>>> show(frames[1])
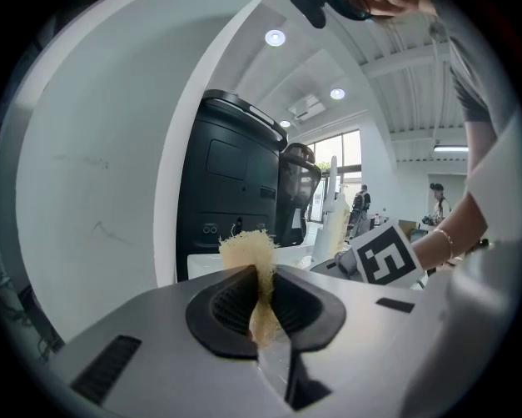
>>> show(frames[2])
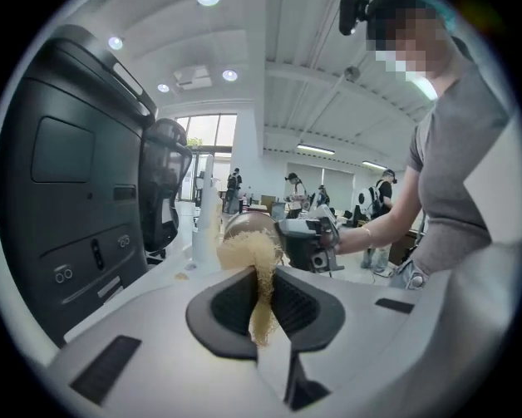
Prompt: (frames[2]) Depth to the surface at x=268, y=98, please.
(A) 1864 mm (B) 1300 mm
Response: (A)

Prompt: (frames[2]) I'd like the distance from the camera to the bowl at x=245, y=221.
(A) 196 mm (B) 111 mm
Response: (A)

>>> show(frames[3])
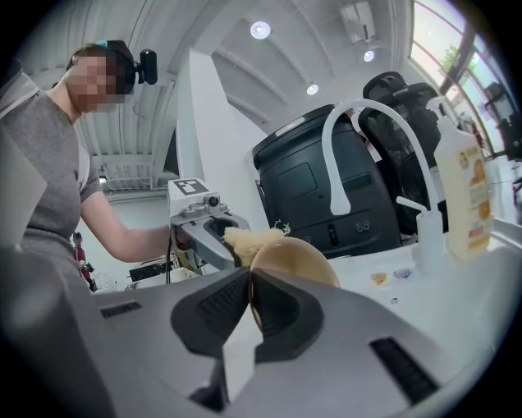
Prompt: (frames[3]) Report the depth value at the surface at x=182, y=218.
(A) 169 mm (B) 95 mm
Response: (A)

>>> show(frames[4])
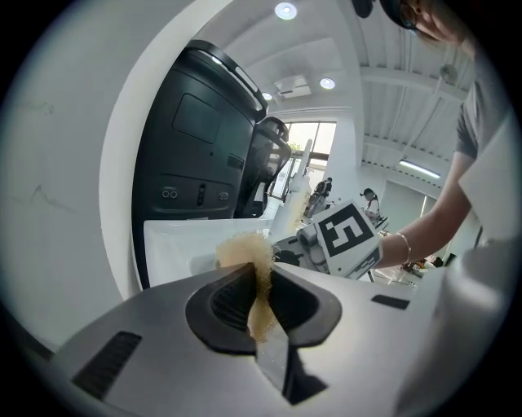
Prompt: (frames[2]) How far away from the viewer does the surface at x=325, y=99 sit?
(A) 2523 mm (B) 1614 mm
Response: (B)

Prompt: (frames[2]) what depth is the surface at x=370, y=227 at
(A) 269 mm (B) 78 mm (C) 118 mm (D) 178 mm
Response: (A)

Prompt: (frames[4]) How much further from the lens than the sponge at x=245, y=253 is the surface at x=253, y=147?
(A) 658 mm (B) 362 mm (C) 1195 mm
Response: (A)

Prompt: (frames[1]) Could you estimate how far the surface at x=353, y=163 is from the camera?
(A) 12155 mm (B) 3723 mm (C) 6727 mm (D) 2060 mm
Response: (B)

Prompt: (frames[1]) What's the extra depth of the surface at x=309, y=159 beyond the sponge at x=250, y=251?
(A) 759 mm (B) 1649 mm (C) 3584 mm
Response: (A)

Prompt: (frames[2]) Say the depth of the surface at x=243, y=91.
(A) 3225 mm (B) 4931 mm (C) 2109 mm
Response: (A)

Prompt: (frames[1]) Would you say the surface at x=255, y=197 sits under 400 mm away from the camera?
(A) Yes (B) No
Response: (B)

